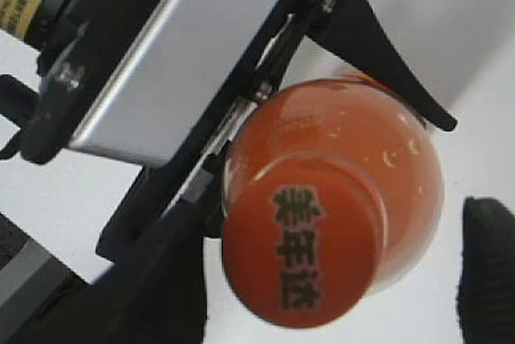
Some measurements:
To grasp the orange cap seen at x=303, y=234, the gripper must open about 3.0 centimeters.
As the crow flies, the bottle seen at x=332, y=183 to the orange cap seen at x=303, y=234 is 1.0 centimeters.
